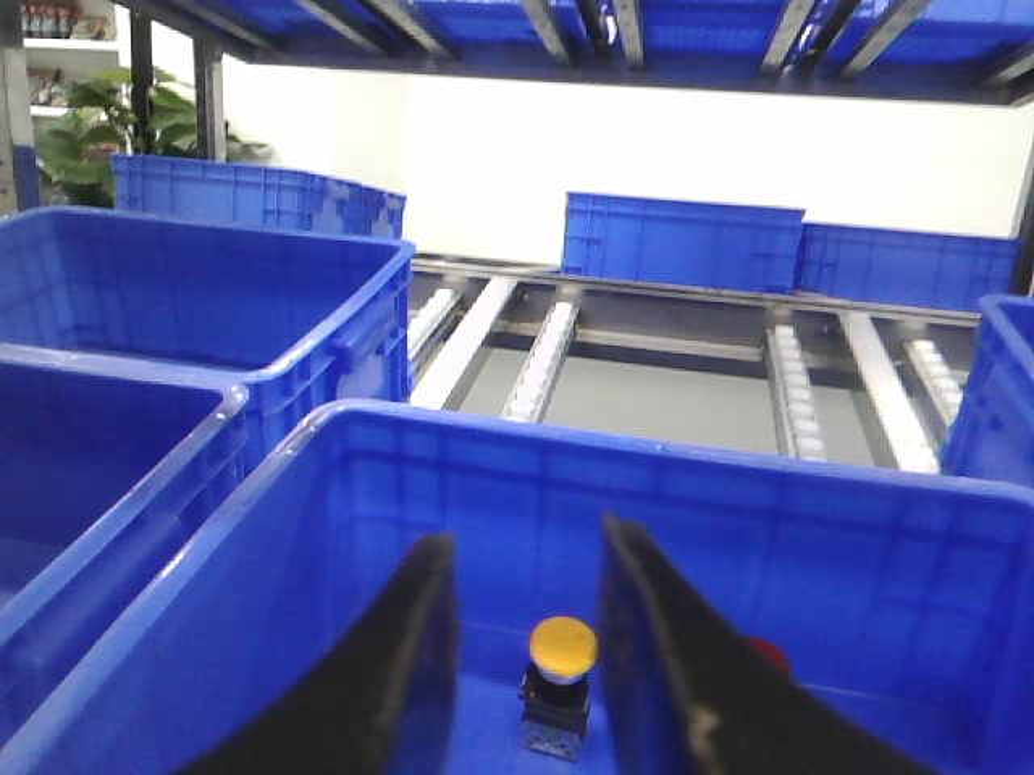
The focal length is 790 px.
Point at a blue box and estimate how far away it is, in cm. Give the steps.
Position in the image: (622, 238)
Opposite edges: (566, 234), (795, 252)
Span in the image = √((795 − 566)² + (252 − 234)²) = 230 px
True span ≈ 41.4 cm
Depth = focal length × true span ÷ span in the image = 790 × 41.4 ÷ 230 = 142.2 cm
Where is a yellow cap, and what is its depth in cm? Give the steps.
Position in the image: (561, 646)
Opposite edges: (563, 617), (563, 678)
Span in the image = 678 − 617 = 61 px
True span ≈ 3.4 cm
Depth = focal length × true span ÷ span in the image = 790 × 3.4 ÷ 61 = 44.0 cm
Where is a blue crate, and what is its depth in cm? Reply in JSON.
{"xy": [889, 580], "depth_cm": 46.8}
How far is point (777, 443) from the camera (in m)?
0.862
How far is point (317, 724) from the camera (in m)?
0.069
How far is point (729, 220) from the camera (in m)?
1.448
